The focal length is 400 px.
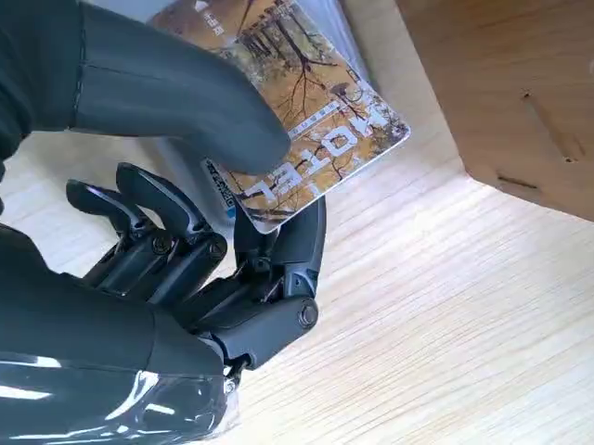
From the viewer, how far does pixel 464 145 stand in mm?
198

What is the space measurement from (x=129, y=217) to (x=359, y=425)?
0.640 ft

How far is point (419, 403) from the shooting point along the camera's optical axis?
0.257m

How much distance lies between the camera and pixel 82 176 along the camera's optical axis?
0.570 ft

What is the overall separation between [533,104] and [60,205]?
19.2 centimetres

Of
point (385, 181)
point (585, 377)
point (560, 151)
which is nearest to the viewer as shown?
point (560, 151)

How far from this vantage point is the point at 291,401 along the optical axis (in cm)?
23.3

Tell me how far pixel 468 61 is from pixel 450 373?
187 mm

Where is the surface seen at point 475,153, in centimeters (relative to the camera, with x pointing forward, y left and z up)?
(19.2, -8.4, 3.2)

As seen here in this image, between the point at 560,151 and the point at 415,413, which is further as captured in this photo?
the point at 415,413

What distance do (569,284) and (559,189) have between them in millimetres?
131

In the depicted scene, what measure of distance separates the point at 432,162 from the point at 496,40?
0.244 ft

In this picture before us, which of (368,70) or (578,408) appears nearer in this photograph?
(368,70)

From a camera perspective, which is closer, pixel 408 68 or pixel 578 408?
pixel 408 68

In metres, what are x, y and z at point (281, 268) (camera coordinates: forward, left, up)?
(0.127, 0.005, -0.015)

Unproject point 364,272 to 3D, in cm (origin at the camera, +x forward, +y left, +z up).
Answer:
(21.5, -3.5, -2.6)

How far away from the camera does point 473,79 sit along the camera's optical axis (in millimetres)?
160

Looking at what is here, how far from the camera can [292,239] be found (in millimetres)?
129

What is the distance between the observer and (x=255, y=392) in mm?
224

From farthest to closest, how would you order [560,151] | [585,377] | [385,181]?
1. [585,377]
2. [385,181]
3. [560,151]

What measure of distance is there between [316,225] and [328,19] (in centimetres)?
9.6

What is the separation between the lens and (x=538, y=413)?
0.286 m

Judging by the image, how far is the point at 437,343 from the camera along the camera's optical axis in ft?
0.796
